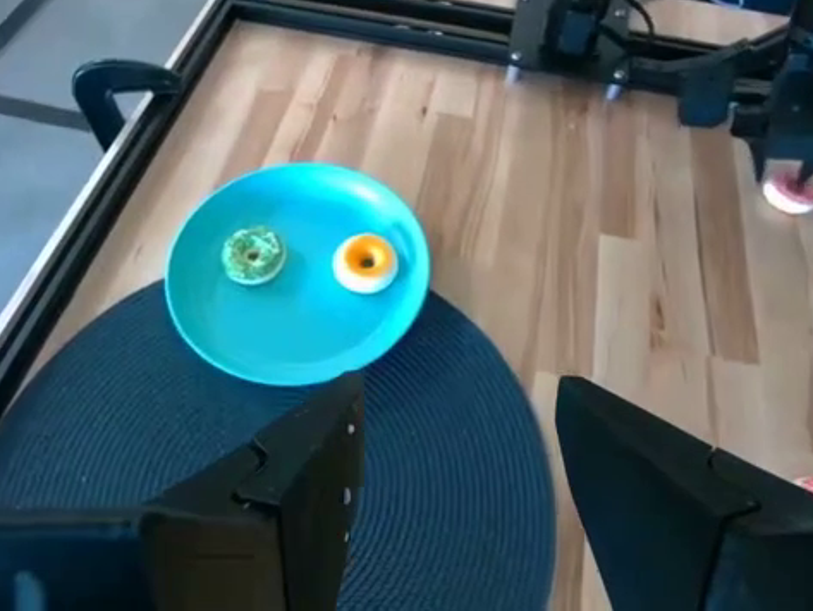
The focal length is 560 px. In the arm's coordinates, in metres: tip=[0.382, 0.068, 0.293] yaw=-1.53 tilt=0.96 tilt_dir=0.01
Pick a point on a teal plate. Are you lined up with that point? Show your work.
Teal plate: at (220, 327)
Going straight down, the gripper lands at: (422, 604)
Gap right in the picture ≈ -0.156 m
Gap up in the picture ≈ 0.188 m
Picture right, in the arm's axes = (cos(yaw), sin(yaw)) = (cos(-1.53), sin(-1.53)) = (0.041, -0.999)
Picture up, in the arm's axes = (-sin(yaw), cos(yaw)) = (0.999, 0.041)
Move = gap right × picture right + gap up × picture up = -0.156 × (0.041, -0.999) + 0.188 × (0.999, 0.041) = (0.181, 0.164) m
New position = tip + move = (0.382, 0.068) + (0.181, 0.164) = (0.563, 0.232) m
Distance to move = √(0.181² + 0.164²) = 0.244 m
Lined up (within 0.02 m)? 0.244 ≥ 0.02, so no
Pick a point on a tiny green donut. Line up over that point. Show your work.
Tiny green donut: at (255, 252)
Going straight down, the gripper lands at: (422, 604)
Gap right in the picture ≈ -0.135 m
Gap up in the picture ≈ 0.245 m
Picture right, in the arm's axes = (cos(yaw), sin(yaw)) = (cos(-1.53), sin(-1.53)) = (0.041, -0.999)
Picture up, in the arm's axes = (-sin(yaw), cos(yaw)) = (0.999, 0.041)
Move = gap right × picture right + gap up × picture up = -0.135 × (0.041, -0.999) + 0.245 × (0.999, 0.041) = (0.239, 0.145) m
New position = tip + move = (0.382, 0.068) + (0.239, 0.145) = (0.621, 0.213) m
Distance to move = √(0.239² + 0.145²) = 0.280 m
Lined up to begin with (within 0.02 m)? 0.280 ≥ 0.02, so no
